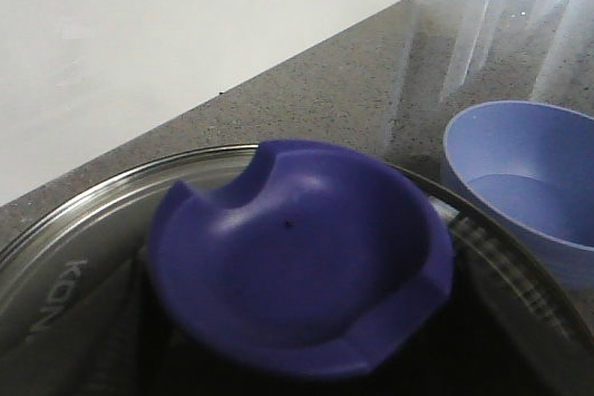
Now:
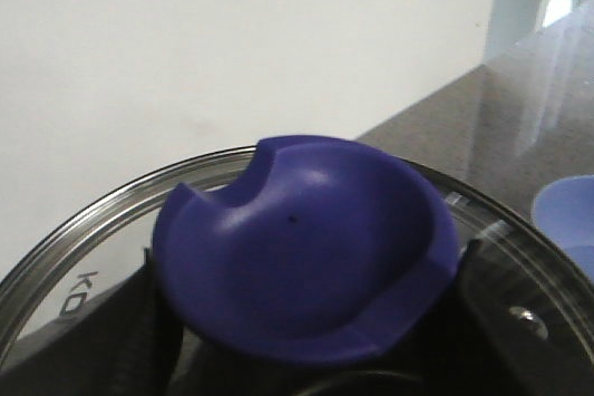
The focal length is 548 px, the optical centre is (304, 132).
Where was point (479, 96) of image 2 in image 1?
[405, 27]
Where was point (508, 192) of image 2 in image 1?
[426, 123]
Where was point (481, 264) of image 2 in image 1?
on the gripper
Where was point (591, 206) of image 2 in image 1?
[506, 134]
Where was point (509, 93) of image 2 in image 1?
[436, 25]
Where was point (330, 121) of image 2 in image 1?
[240, 46]
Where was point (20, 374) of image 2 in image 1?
on the gripper
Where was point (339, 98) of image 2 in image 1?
[249, 21]
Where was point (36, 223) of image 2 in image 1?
out of view
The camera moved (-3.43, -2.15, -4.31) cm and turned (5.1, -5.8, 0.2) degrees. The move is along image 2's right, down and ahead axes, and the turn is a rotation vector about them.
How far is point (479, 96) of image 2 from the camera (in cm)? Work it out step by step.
Same point in image 1: (405, 27)
Lens distortion: small
Without the rotation = (405, 27) rotated by (-5.1, 5.8, -0.2) degrees = (462, 75)
Disparity in y = 75 - 96 = -21 px
Pixels from centre = 75 - 132 = -57 px
Depth = (focal length · move down - pixels from centre · move ahead) / disparity = (548 · (-2.15) - (-57) · (-4.31)) / (-21) = (-1178.2 - 245.67) / (-21) = -1423.87 / (-21) = 67.8 cm
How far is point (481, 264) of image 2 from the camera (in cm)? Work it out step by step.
Same point in image 1: it moves with the camera, so can't triangulate
Depth by eye ≈ 10.6 cm
